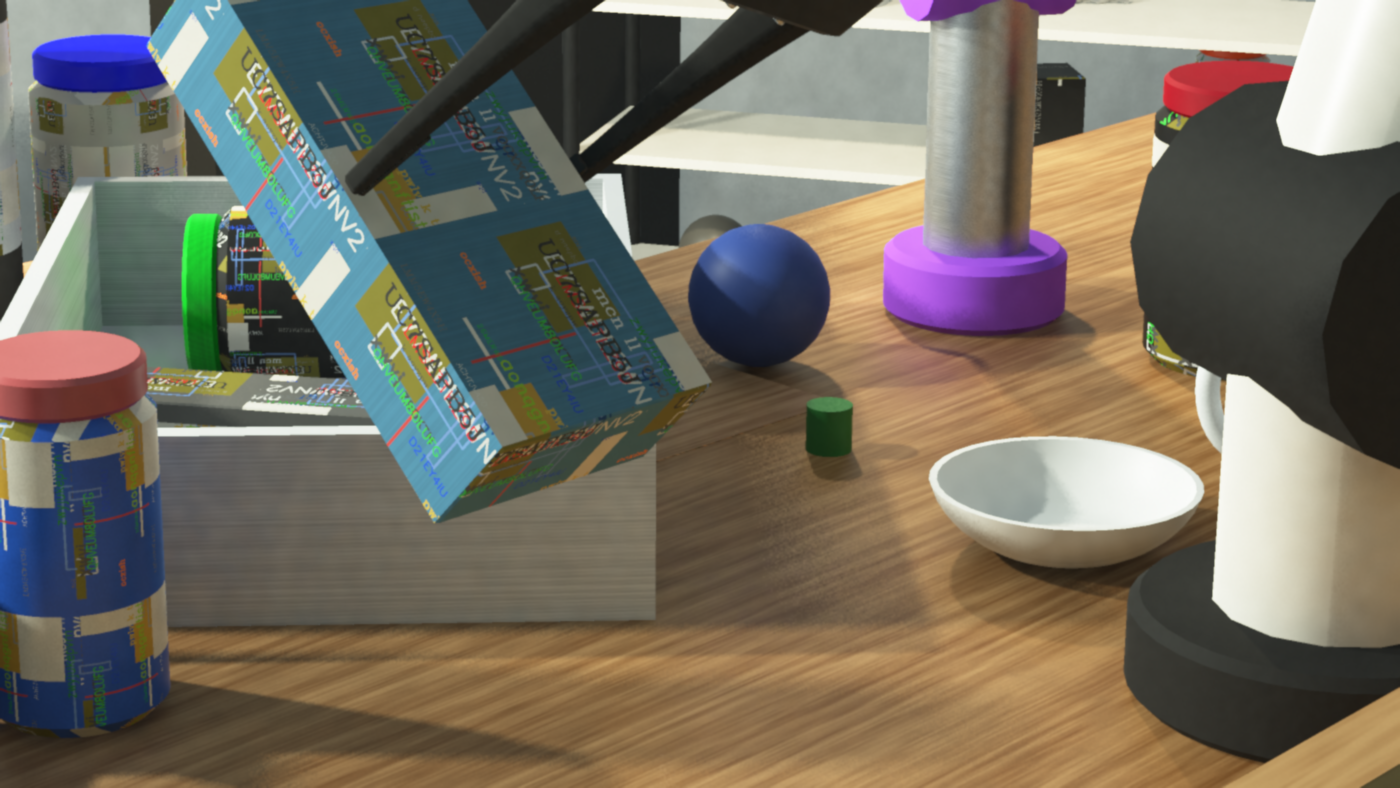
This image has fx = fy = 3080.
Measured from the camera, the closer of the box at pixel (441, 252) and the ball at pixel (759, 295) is the box.
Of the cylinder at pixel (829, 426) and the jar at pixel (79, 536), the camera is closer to the jar.
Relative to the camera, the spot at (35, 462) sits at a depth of 1.01 m.
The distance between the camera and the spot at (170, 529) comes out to 1.13 m.
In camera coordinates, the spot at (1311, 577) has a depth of 1.04 m.
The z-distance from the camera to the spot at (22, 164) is 3.89 m.
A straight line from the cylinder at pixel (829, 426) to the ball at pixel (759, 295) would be 0.11 m long.
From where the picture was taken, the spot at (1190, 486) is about 1.23 m away.
